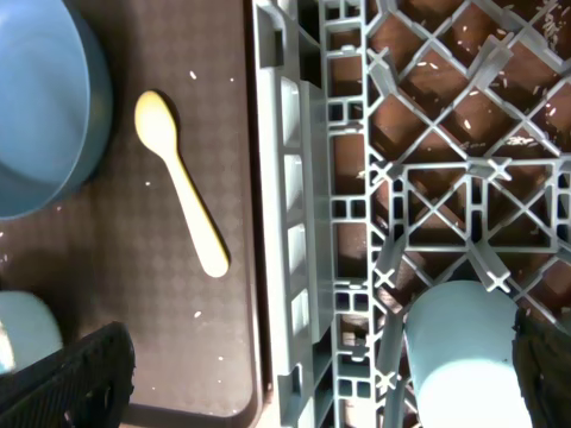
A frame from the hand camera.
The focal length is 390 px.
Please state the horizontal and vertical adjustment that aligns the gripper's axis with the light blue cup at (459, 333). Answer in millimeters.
72 mm to the right and 64 mm down

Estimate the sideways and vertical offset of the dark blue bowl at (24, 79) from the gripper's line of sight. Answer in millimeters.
262 mm to the left and 38 mm up

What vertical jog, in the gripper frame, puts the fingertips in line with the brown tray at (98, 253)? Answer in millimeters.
107 mm down

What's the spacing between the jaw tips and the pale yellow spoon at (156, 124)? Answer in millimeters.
272 mm

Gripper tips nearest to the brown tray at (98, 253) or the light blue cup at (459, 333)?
the light blue cup

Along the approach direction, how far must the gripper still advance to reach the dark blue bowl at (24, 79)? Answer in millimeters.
287 mm

